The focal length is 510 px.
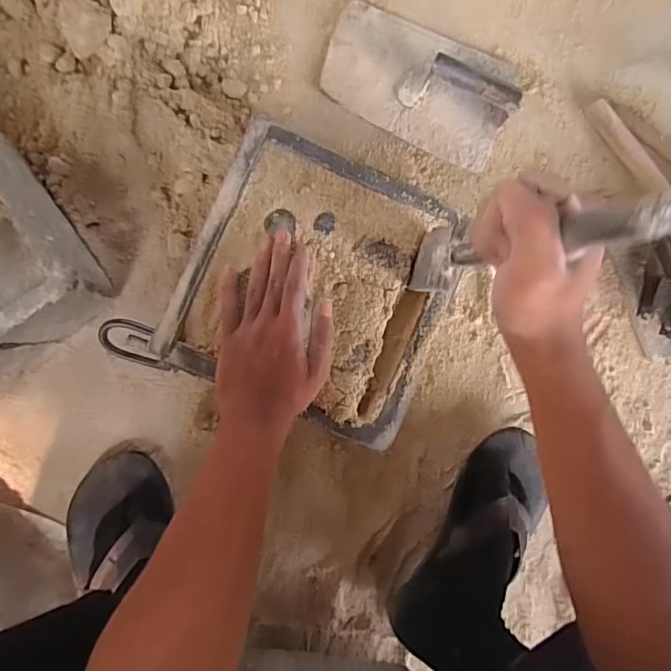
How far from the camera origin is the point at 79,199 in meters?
0.561

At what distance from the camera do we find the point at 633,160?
59.9cm

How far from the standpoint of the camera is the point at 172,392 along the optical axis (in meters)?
0.576

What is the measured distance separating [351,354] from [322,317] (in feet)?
0.177

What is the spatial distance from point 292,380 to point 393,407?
4.23 inches

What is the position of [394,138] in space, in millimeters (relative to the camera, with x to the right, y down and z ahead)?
(71, -234, 594)

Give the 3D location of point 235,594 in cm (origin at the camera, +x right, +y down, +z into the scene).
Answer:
(-5.5, 14.2, 28.5)

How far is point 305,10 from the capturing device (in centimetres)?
59.2

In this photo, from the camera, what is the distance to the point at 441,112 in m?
0.592

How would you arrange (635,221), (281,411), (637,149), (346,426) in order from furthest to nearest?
(637,149), (346,426), (281,411), (635,221)

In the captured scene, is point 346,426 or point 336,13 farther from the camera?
point 336,13

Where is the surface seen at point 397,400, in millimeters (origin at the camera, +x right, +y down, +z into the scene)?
(58, 60, 475)

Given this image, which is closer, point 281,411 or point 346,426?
point 281,411

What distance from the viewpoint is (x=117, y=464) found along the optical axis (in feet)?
1.832

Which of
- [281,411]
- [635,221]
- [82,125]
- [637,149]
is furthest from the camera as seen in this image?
[637,149]

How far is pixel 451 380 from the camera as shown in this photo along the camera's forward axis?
1.979 ft

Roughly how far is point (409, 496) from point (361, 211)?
0.338m

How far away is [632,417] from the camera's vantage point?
2.036 feet

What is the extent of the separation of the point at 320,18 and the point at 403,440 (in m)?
0.509

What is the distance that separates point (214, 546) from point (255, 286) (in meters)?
0.227

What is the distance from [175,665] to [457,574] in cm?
36.5

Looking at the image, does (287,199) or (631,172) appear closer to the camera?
(287,199)

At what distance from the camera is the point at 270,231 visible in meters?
0.466
